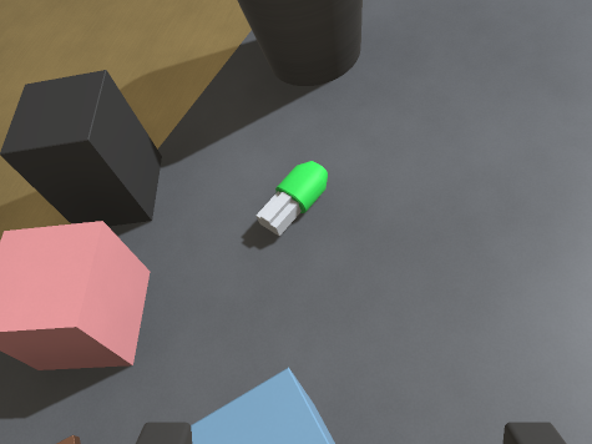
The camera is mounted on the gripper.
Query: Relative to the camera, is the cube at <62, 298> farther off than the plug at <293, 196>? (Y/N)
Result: N
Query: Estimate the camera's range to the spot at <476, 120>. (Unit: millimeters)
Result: 243 millimeters
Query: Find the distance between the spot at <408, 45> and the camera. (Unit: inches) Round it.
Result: 11 inches
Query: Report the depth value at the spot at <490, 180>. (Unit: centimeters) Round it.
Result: 22 centimeters
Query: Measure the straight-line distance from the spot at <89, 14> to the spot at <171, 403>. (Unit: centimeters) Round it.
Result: 27 centimeters
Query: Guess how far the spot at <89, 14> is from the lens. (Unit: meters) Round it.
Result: 0.35 meters
